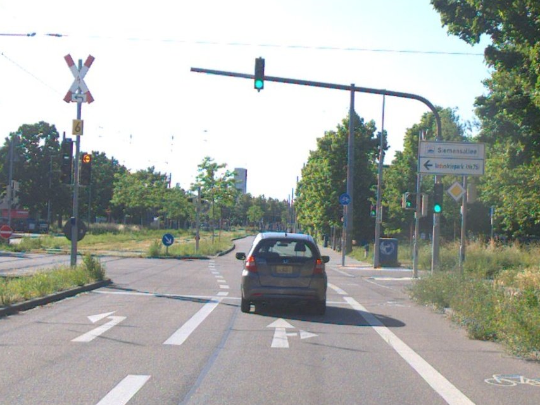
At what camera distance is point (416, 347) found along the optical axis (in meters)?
14.3

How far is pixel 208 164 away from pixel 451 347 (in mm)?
56606

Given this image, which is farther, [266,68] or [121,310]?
[266,68]

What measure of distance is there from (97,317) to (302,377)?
736 centimetres

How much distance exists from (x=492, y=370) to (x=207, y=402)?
410cm

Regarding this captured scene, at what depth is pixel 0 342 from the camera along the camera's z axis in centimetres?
1348

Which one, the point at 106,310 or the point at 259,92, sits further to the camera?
the point at 259,92

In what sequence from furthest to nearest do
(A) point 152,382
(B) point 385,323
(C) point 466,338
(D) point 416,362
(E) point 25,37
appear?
(E) point 25,37 > (B) point 385,323 > (C) point 466,338 > (D) point 416,362 > (A) point 152,382

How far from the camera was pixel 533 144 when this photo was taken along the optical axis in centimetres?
2859

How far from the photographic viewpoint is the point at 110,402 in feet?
30.1

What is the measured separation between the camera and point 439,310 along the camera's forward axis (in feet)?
72.1

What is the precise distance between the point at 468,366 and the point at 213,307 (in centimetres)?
929

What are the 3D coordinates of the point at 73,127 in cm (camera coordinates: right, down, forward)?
(-520, -190, 2747)

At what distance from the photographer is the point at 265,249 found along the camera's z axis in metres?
20.7

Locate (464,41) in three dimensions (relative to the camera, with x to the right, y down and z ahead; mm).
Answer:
(5871, -4620, 30652)

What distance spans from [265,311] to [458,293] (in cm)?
529

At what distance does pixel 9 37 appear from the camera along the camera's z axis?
24748mm

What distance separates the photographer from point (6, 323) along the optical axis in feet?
52.2

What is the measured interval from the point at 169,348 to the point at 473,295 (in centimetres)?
724

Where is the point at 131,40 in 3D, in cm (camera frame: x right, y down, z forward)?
(-331, -369, 2482)

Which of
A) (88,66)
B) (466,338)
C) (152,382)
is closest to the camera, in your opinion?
(152,382)

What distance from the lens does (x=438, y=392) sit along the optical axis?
33.2ft

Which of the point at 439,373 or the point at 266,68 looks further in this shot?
the point at 266,68
